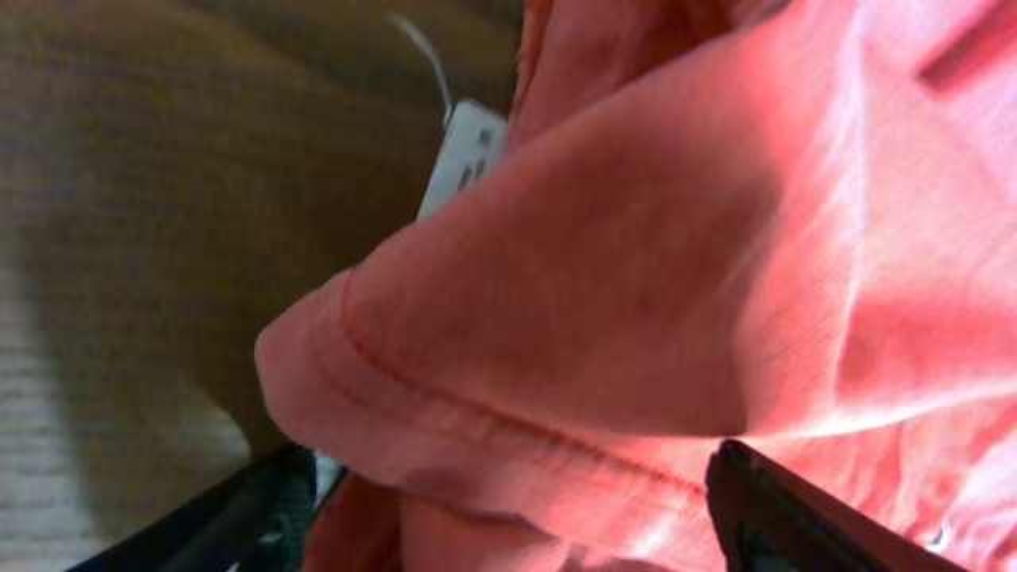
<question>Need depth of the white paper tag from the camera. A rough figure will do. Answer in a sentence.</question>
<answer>That's 0.10 m.</answer>
